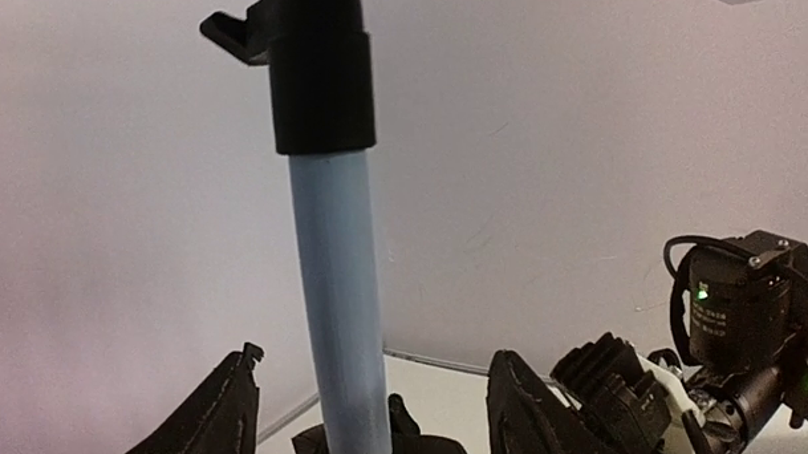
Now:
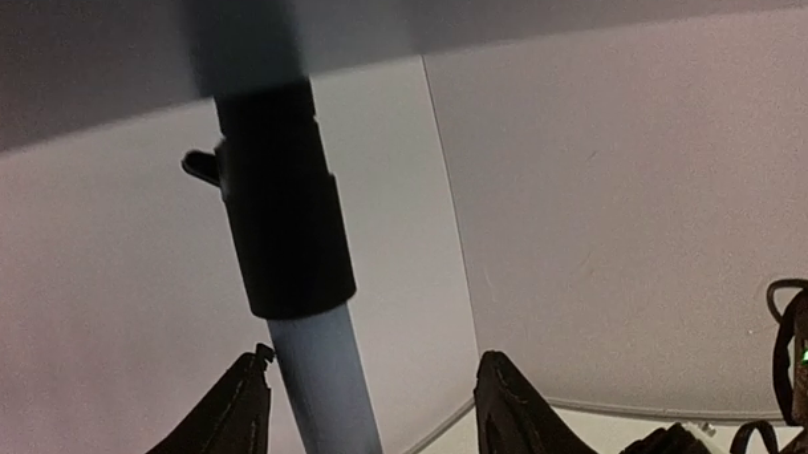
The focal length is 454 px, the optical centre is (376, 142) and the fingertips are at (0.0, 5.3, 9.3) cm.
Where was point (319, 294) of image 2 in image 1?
[344, 140]
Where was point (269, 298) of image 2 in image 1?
[303, 137]
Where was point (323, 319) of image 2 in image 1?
[347, 160]
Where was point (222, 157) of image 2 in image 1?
[259, 13]
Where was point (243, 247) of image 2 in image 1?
[282, 92]
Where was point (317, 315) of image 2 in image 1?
[345, 154]
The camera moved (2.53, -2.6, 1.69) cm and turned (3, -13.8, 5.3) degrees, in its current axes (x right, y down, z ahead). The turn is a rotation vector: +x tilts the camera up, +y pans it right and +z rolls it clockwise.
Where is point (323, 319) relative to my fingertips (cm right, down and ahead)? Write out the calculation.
Match in image 1: (347, 160)
Lens distortion: too large to triangulate
Estimated depth ~ 8.9 cm
Right of the camera ~ -1.1 cm
Down from the camera ~ 3.7 cm
Offset = (right, down, depth) - fingertips = (-1.1, 3.7, 8.9) - (0.0, 5.3, 9.3) = (-1.1, -1.6, -0.4) cm
Between the fingers? maybe
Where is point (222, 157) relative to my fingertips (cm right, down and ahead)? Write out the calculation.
Match in image 1: (259, 13)
Lens distortion: small
With the camera's turn undone = (259, 13) rotated by (-3, 13.8, -5.3) degrees = (362, 48)
Shift in x = 362 - 222 = 140 px
Pixels from centre = 362 - 376 = -14 px
Depth = (focal length * move right - pixels from centre * move ahead) / shift = (454 * 2.53 - (-14) * 1.69) / 140 = (1148.62 - (-23.66)) / 140 = 1172.28 / 140 = 8.4 cm
Right of the camera ~ -3.0 cm
Down from the camera ~ 0.3 cm
Offset = (right, down, depth) - fingertips = (-3.0, 0.3, 8.4) - (0.0, 5.3, 9.3) = (-3.0, -5.0, -0.9) cm
Between the fingers? no
